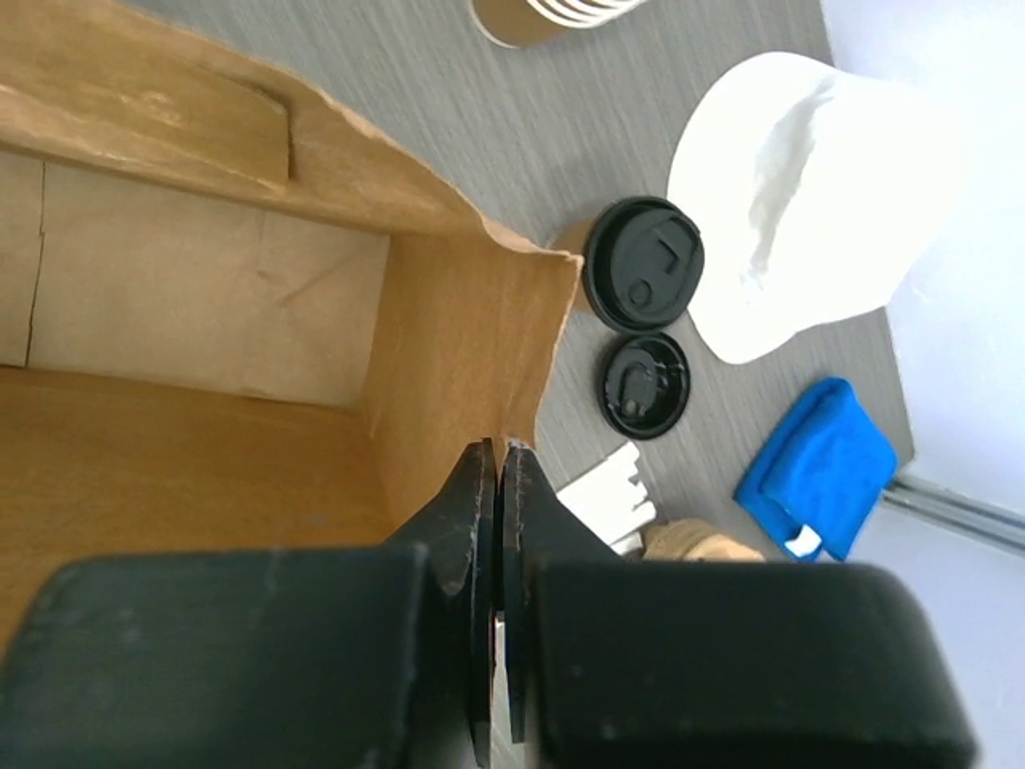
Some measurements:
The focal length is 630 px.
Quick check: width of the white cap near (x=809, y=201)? Roughly 202 millimeters
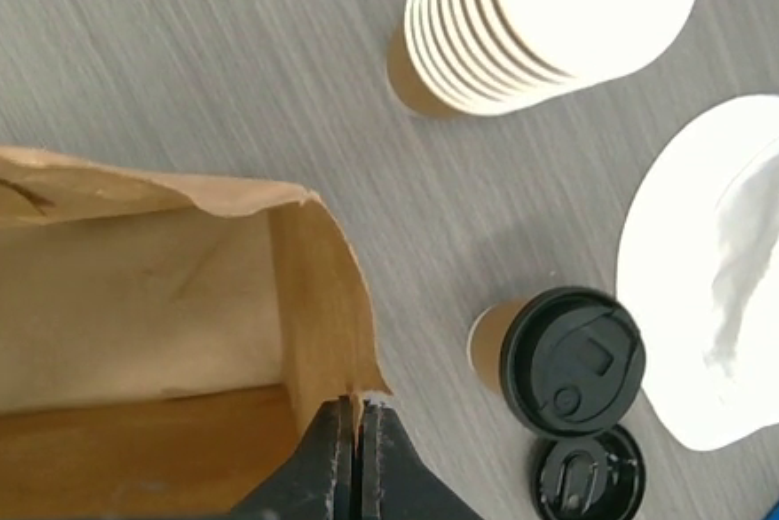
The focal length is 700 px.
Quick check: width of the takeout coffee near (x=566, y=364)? Roughly 82 millimeters
